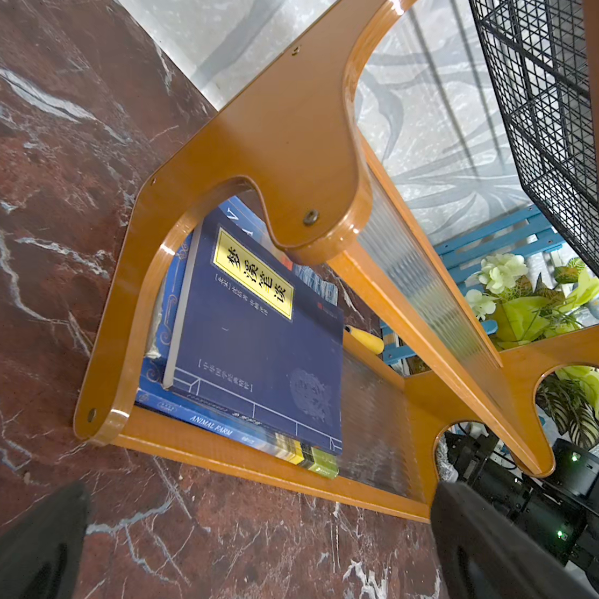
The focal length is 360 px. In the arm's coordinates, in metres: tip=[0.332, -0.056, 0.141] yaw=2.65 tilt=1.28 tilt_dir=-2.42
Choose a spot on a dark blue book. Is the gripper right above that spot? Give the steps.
Dark blue book: at (256, 354)
Going straight down, the gripper lands at: (37, 539)
Error right in the picture ≈ 0.092 m
Error up in the picture ≈ 0.108 m
Picture right, in the arm's axes = (cos(yaw), sin(yaw)) = (cos(2.65), sin(2.65)) = (-0.882, 0.472)
Picture up, in the arm's axes = (-sin(yaw), cos(yaw)) = (-0.472, -0.882)
Move = error right * picture right + error up * picture up = 0.092 * (-0.882, 0.472) + 0.108 * (-0.472, -0.882) = (-0.132, -0.052) m
Target = tip + move = (0.332, -0.056) + (-0.132, -0.052) = (0.200, -0.108) m
Distance to move = sqrt((-0.132)^2 + (-0.052)^2) = 0.142 m
Lined up (within 0.02 m)? 0.142 >= 0.02, so no
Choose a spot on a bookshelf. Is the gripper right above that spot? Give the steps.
Bookshelf: at (280, 145)
Going straight down, the gripper lands at: (37, 539)
Error right in the picture ≈ -0.004 m
Error up in the picture ≈ 0.134 m
Picture right, in the arm's axes = (cos(yaw), sin(yaw)) = (cos(2.65), sin(2.65)) = (-0.882, 0.472)
Picture up, in the arm's axes = (-sin(yaw), cos(yaw)) = (-0.472, -0.882)
Move = error right * picture right + error up * picture up = -0.004 * (-0.882, 0.472) + 0.134 * (-0.472, -0.882) = (-0.060, -0.120) m
Target = tip + move = (0.332, -0.056) + (-0.060, -0.120) = (0.272, -0.176) m
Distance to move = sqrt((-0.060)^2 + (-0.120)^2) = 0.134 m
Lined up (within 0.02 m)? 0.134 >= 0.02, so no
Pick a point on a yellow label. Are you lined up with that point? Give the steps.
Yellow label: at (234, 257)
Going straight down, the gripper lands at: (37, 539)
Error right in the picture ≈ 0.058 m
Error up in the picture ≈ 0.167 m
Picture right, in the arm's axes = (cos(yaw), sin(yaw)) = (cos(2.65), sin(2.65)) = (-0.882, 0.472)
Picture up, in the arm's axes = (-sin(yaw), cos(yaw)) = (-0.472, -0.882)
Move = error right * picture right + error up * picture up = 0.058 * (-0.882, 0.472) + 0.167 * (-0.472, -0.882) = (-0.130, -0.120) m
Target = tip + move = (0.332, -0.056) + (-0.130, -0.120) = (0.202, -0.176) m
Distance to move = sqrt((-0.130)^2 + (-0.120)^2) = 0.177 m
Lined up (within 0.02 m)? 0.177 >= 0.02, so no
